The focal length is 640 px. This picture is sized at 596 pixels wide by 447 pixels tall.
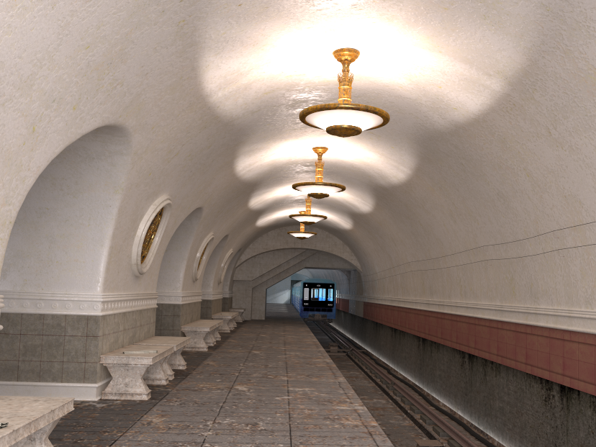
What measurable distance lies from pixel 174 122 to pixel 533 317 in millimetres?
5418

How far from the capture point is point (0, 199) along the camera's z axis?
15.0 feet

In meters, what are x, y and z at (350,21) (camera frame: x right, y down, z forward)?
(0.53, -1.99, 6.37)

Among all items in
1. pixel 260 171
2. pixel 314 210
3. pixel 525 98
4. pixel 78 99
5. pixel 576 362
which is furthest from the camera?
pixel 314 210

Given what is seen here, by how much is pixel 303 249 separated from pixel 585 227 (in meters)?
20.3

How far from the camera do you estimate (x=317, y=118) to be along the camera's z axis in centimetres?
694

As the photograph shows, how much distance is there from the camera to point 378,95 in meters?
8.52

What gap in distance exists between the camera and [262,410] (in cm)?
703

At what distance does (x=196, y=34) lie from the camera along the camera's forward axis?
225 inches

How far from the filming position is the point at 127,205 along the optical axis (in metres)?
7.69

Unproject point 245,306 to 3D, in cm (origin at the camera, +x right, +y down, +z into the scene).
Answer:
(-225, 357, 2752)

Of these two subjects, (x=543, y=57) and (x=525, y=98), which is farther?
(x=525, y=98)

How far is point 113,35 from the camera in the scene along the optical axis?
4.78 meters

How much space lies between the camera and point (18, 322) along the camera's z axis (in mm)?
7431

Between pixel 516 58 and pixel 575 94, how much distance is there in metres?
0.65

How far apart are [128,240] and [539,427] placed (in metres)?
6.07

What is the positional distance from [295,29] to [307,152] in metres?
5.97

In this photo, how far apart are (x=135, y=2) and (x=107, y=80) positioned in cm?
84

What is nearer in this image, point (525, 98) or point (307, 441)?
point (307, 441)

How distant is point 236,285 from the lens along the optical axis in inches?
1087

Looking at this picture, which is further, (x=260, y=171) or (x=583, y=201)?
(x=260, y=171)

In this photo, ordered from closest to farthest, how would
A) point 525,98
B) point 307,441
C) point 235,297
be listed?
point 307,441 → point 525,98 → point 235,297

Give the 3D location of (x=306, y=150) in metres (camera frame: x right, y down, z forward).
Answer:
(0.17, -1.39, 12.13)
